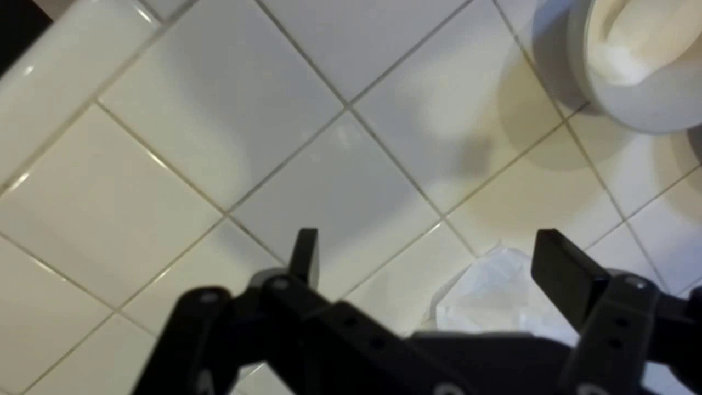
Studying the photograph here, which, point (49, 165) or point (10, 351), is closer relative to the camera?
point (49, 165)

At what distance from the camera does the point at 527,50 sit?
0.266 meters

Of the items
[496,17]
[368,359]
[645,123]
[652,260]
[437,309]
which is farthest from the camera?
[652,260]

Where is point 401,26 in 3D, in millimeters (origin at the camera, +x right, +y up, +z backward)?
(30, 107, -249)

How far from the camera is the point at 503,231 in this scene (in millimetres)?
318

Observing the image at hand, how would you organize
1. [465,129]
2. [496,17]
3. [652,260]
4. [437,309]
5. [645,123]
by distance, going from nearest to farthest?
[645,123]
[496,17]
[465,129]
[437,309]
[652,260]

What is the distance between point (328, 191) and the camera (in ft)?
0.929

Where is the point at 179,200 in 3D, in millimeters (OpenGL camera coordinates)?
(-116, -1, -268)

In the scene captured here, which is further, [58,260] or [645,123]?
[58,260]

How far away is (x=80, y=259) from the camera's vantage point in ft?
0.896

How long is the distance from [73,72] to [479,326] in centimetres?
32.3

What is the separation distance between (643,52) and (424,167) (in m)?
0.155

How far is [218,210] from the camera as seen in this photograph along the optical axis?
27.6 centimetres

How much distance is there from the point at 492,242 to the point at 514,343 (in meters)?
0.239

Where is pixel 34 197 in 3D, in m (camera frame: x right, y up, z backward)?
(-0.200, 0.001, -0.253)

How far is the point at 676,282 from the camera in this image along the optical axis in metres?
0.369

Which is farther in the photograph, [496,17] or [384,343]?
[496,17]

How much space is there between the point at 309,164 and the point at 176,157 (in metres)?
0.085

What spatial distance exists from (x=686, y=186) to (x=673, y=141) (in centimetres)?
4.7

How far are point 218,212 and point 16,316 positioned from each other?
16.0cm

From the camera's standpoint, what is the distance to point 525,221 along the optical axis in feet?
1.045

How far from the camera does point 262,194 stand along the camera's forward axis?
0.907 feet

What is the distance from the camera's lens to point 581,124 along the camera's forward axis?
294mm
